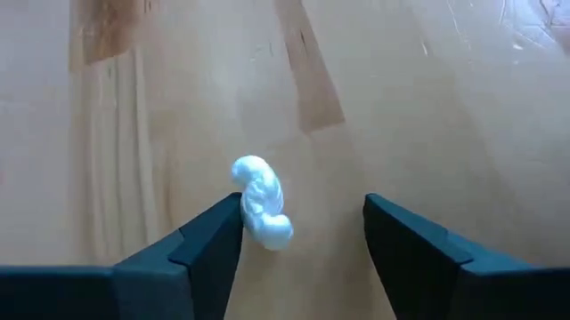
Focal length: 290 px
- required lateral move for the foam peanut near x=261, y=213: Left
